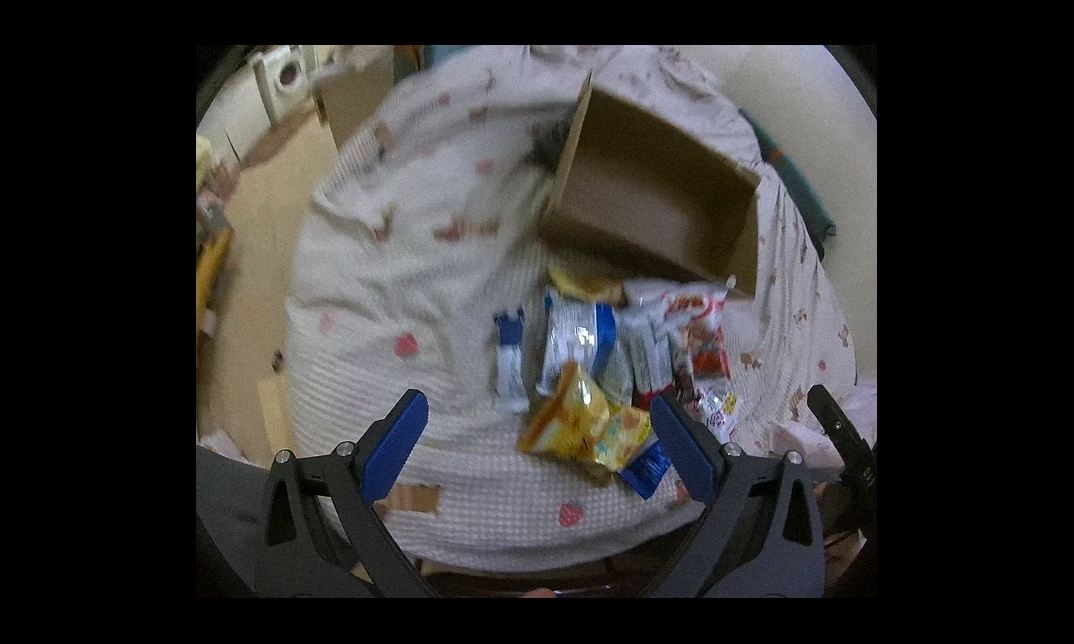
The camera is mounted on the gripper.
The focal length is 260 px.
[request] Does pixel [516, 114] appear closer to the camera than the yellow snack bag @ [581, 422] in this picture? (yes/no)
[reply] no
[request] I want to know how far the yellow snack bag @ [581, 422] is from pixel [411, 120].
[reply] I'd say 46.5 cm.
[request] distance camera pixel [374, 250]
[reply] It's 26.2 cm away.
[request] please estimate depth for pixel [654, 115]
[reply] I'd say 22.6 cm.
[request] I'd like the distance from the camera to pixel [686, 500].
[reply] Somewhere near 23.0 cm.
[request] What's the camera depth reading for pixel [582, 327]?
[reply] Its depth is about 25.3 cm.
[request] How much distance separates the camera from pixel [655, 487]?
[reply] About 21.2 cm from the camera.
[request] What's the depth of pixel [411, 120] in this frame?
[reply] 28.5 cm from the camera.
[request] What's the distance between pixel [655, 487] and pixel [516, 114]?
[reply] That's roughly 57.4 cm.
